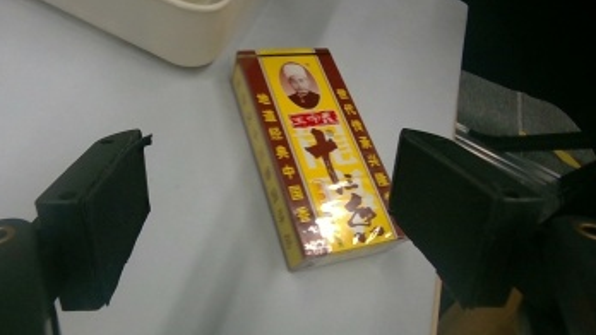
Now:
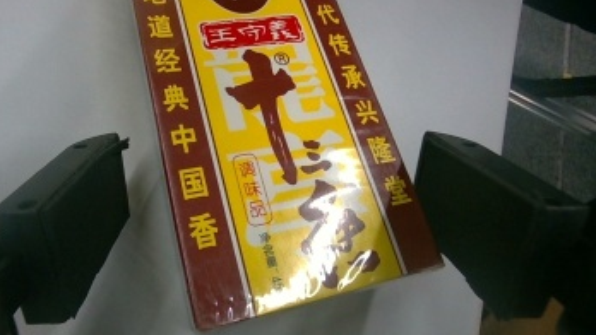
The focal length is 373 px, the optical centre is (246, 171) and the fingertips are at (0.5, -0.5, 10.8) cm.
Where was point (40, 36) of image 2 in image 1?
[190, 117]
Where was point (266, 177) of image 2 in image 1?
[328, 191]
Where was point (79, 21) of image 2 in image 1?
[209, 108]
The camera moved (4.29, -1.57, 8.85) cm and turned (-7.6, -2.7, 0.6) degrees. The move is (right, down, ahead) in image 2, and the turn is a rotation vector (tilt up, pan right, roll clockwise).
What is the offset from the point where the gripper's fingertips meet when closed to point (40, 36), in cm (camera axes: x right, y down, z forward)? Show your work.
In image 1: (190, 117)
Lens distortion: small
With the camera's turn undone = (190, 117) rotated by (7.6, 2.7, -0.6) degrees = (206, 66)
Disparity in x = 206 - 40 = 166 px
Pixels from centre = 206 - 246 = -40 px
Depth = (focal length * move right - pixels from centre * move ahead) / disparity = (373 * 4.29 - (-40) * 8.85) / 166 = (1600.17 - (-354)) / 166 = 1954.17 / 166 = 11.8 cm
Right of the camera = (x - centre x) * depth / focal length = (40 - 246) * 11.8 / 373 = -6.5 cm
Down from the camera = (y - centre y) * depth / focal length = (36 - 171) * 11.8 / 373 = -4.3 cm
Offset = (right, down, depth) - fingertips = (-6.5, -4.3, 11.8) - (0.5, -0.5, 10.8) = (-7.0, -3.8, 1.0) cm
Between the fingers? no
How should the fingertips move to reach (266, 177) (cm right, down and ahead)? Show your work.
In image 1: (328, 191)
Lens distortion: small
With the camera's turn undone = (328, 191) rotated by (7.6, 2.7, -0.6) degrees = (347, 140)
Disparity in x = 347 - 266 = 81 px
Pixels from centre = 347 - 246 = 101 px
Depth = (focal length * move right - pixels from centre * move ahead) / disparity = (373 * 4.29 - 101 * 8.85) / 81 = (1600.17 - 893.85) / 81 = 706.32 / 81 = 8.7 cm
Right of the camera = (x - centre x) * depth / focal length = (266 - 246) * 8.7 / 373 = 0.5 cm
Down from the camera = (y - centre y) * depth / focal length = (177 - 171) * 8.7 / 373 = 0.1 cm
Offset = (right, down, depth) - fingertips = (0.5, 0.1, 8.7) - (0.5, -0.5, 10.8) = (0.0, 0.6, -2.1) cm
Between the fingers? yes
